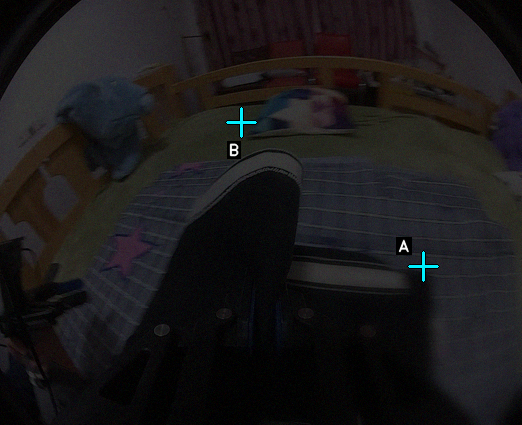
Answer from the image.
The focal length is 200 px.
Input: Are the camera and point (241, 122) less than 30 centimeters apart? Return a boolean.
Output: False
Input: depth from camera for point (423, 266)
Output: 24.9 centimeters.
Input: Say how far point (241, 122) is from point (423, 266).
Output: 81.2 centimeters.
